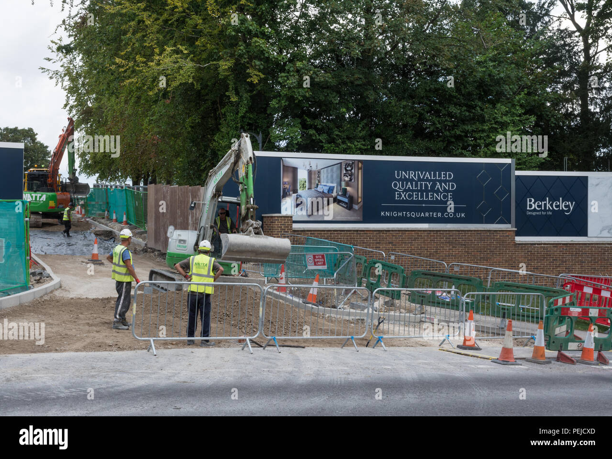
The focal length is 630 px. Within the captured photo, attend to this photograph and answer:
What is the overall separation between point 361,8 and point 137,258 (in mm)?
15237

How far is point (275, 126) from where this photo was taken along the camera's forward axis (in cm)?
2852

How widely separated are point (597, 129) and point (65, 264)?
33.9m

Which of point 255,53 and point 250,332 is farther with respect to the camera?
point 255,53

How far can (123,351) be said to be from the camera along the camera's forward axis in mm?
10443

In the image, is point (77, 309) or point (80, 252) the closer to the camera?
point (77, 309)

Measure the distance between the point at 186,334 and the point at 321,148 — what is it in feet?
62.9

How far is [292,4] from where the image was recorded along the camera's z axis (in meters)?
27.1

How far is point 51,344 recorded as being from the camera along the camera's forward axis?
10.6m

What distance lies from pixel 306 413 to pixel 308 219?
1506 centimetres

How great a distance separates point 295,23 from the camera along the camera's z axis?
2864 cm

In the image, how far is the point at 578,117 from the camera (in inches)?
1620

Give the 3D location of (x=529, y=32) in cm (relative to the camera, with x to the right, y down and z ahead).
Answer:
(1706, -1503, 4781)

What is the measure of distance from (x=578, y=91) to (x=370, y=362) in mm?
36139

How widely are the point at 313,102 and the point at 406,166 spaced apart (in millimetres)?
7466

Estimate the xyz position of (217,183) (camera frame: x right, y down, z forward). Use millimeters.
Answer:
(-2140, -1105, 15121)

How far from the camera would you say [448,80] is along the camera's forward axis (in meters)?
31.3

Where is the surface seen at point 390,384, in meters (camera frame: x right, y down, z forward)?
(1.22, 2.23, 9.01)

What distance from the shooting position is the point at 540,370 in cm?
1076

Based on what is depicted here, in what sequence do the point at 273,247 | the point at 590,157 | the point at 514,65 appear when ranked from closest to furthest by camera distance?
the point at 273,247, the point at 514,65, the point at 590,157

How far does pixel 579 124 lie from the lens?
41.0 meters

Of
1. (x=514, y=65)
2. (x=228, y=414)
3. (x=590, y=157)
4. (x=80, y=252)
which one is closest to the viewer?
(x=228, y=414)

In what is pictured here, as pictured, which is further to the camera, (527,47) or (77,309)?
(527,47)
